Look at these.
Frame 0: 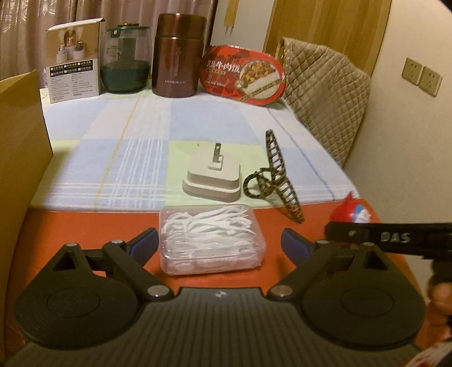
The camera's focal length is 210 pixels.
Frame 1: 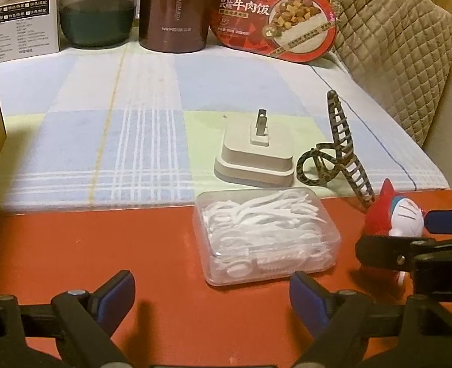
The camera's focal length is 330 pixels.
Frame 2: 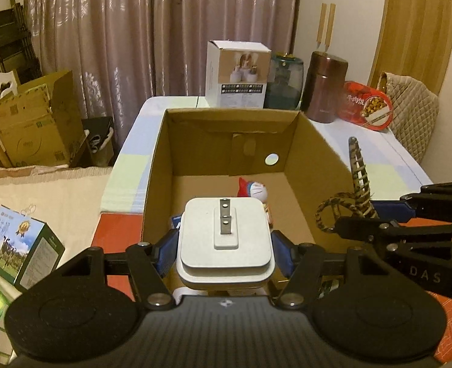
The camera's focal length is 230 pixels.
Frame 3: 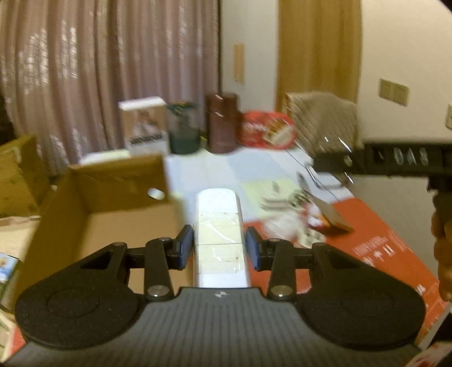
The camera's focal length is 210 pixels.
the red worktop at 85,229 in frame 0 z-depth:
17 centimetres
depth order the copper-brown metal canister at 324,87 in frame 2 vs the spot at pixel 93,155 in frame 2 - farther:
the spot at pixel 93,155 in frame 2
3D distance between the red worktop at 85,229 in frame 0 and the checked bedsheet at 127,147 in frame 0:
14 centimetres
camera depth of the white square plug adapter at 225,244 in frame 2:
12 centimetres
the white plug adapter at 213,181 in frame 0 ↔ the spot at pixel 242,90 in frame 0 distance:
33 centimetres
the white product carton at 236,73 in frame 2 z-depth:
50 centimetres
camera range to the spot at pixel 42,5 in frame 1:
38 centimetres
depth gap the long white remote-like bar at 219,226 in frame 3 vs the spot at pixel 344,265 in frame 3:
7 centimetres
